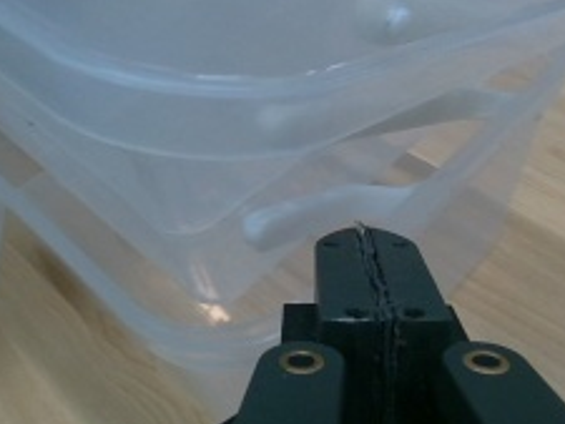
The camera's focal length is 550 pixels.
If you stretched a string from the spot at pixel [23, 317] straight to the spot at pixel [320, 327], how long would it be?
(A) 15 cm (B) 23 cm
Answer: B
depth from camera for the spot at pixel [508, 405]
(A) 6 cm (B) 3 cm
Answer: A
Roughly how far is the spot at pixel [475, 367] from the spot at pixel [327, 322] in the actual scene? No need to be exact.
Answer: 2 cm
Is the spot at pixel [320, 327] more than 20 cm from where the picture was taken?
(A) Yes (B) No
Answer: B
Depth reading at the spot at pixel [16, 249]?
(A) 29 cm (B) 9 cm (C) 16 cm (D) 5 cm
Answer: A
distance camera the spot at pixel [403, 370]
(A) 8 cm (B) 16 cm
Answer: A
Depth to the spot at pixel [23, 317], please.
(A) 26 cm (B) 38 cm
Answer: A
